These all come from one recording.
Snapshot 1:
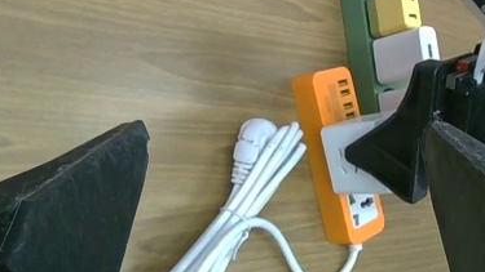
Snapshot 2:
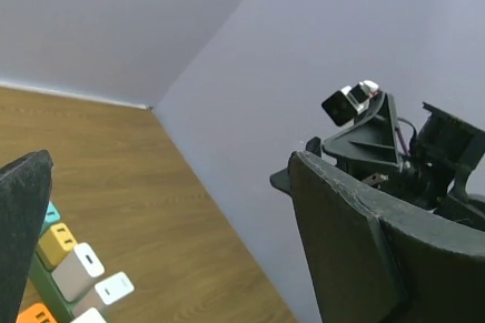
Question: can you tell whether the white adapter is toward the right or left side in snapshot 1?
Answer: right

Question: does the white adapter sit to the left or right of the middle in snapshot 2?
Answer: left

